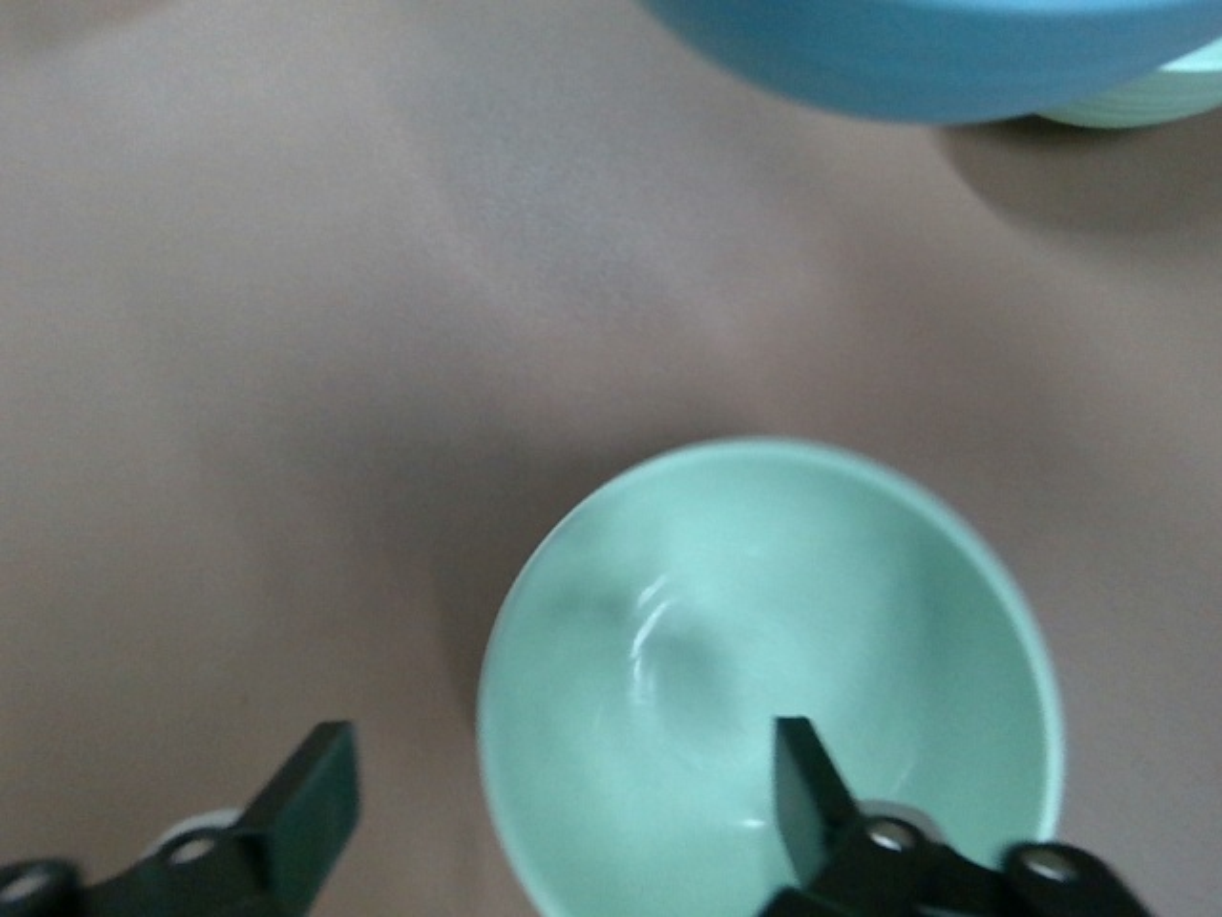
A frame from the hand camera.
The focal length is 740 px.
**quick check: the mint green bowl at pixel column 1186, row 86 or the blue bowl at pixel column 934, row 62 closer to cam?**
the blue bowl

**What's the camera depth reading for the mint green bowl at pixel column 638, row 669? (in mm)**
227mm

